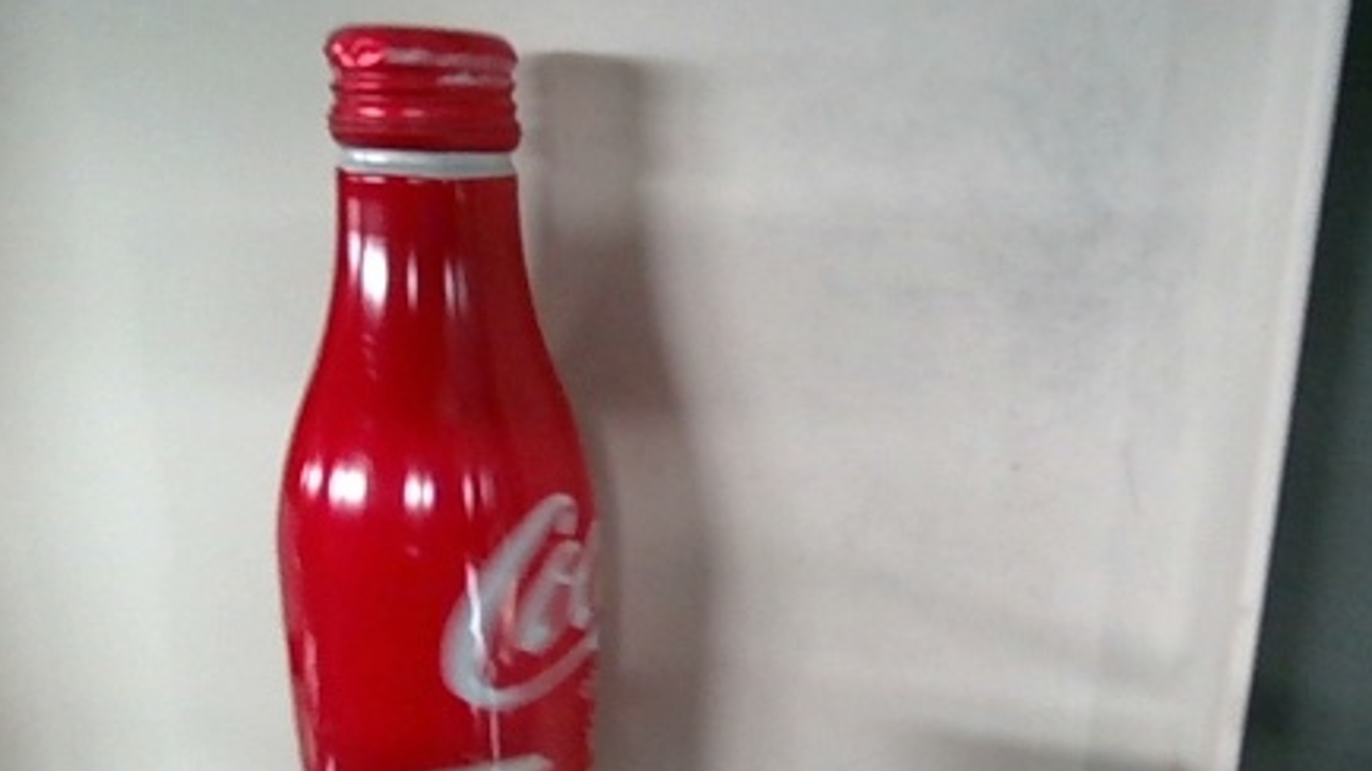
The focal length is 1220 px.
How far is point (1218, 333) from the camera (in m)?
0.188
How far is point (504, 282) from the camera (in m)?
0.196
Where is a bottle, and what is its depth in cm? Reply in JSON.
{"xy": [437, 516], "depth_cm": 18.8}
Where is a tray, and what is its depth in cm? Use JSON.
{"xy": [924, 26], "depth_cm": 19.1}
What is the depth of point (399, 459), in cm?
18.7
